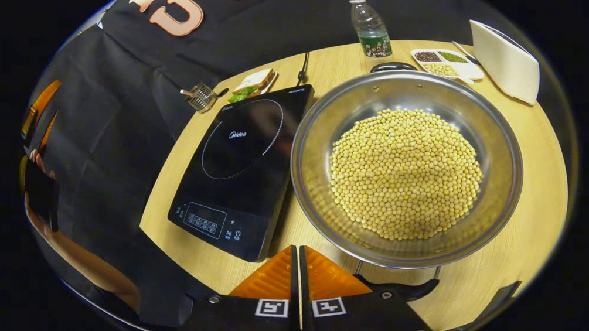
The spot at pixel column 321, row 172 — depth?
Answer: Roughly 22.6 cm from the viewpoint.
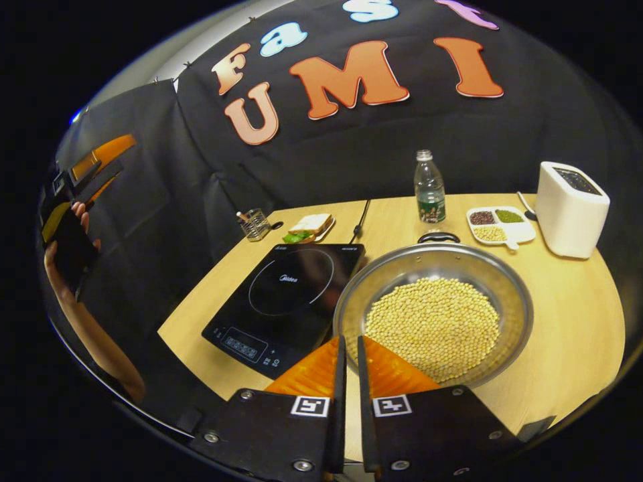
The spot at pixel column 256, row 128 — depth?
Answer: Roughly 71.1 cm from the viewpoint.
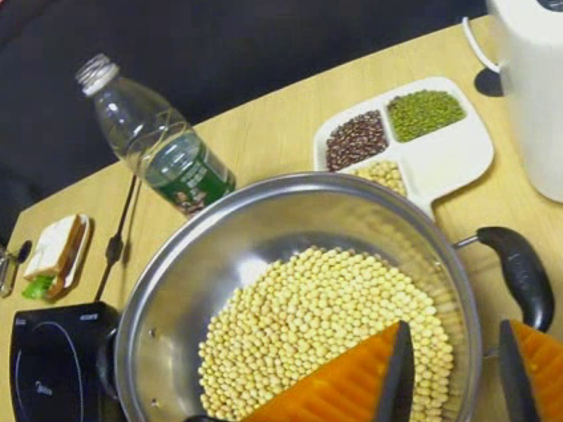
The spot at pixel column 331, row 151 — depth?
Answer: Roughly 42.4 cm from the viewpoint.
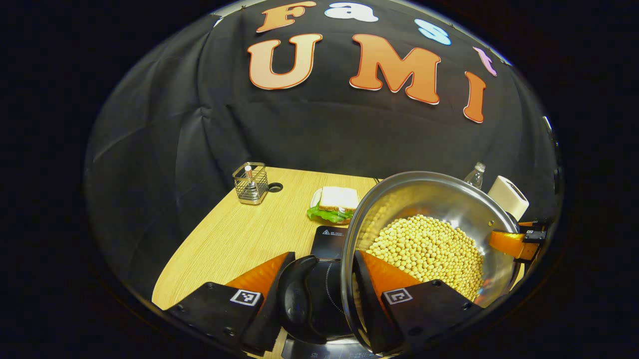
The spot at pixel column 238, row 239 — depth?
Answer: Roughly 32.1 cm from the viewpoint.
